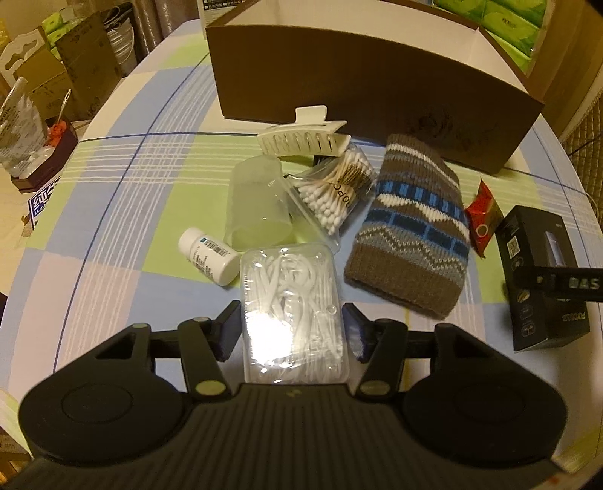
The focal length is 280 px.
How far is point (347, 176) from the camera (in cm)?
22.5
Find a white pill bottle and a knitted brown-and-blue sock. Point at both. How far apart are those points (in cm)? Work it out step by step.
White pill bottle: at (209, 256), depth ≈ 19.2 cm
Knitted brown-and-blue sock: at (410, 230), depth ≈ 19.3 cm
Offset in the image plane ≈ 14.6 cm
Depth offset = 19.3 − 19.2 = 0.1 cm
Straight-line distance = √(offset in the image plane² + depth offset²) = √(14.6² + 0.1²) = 14.6 cm
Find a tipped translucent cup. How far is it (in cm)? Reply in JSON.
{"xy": [256, 207], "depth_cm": 20.8}
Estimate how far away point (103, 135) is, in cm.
30.4
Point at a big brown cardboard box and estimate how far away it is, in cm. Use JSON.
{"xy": [358, 78], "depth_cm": 22.3}
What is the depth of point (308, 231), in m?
0.222
